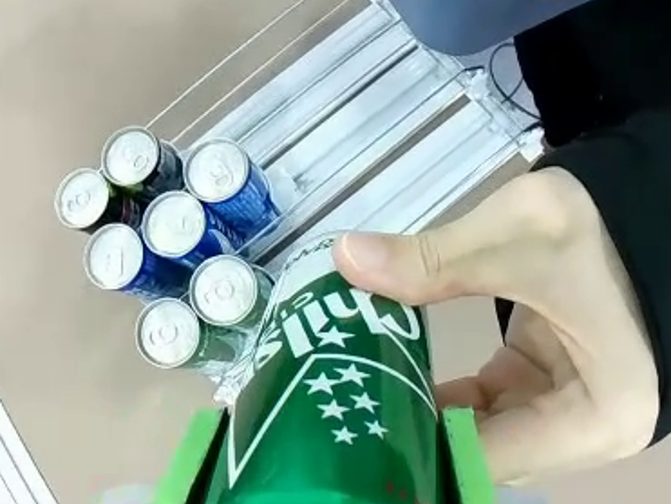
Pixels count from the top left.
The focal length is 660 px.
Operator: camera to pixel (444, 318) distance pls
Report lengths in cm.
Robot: 58.1 centimetres
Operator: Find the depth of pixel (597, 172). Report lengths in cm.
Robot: 20.2 centimetres
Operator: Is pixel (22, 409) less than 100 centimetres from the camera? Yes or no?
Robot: Yes
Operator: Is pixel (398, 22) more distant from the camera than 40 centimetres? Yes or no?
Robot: Yes
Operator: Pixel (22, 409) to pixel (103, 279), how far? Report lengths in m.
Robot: 0.252 metres
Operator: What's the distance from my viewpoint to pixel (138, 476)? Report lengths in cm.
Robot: 59.2 centimetres
